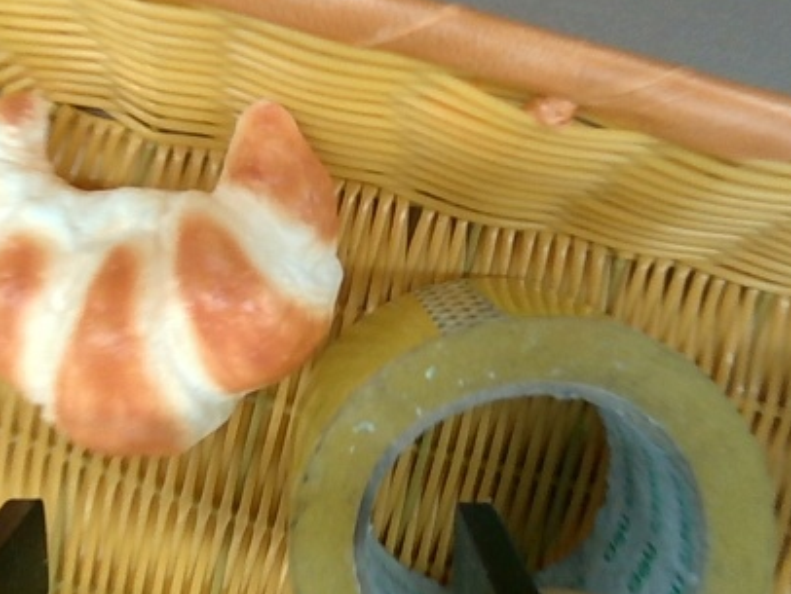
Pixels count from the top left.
> Where do I need to move, side to side and up and down, to be pointing at the tape at (677, 552)? Tell me briefly.
It needs 0.102 metres right and 0.008 metres down.
> Is the separation between the basket at (729, 219) and the tool tip below 0.21 metres?
Yes.
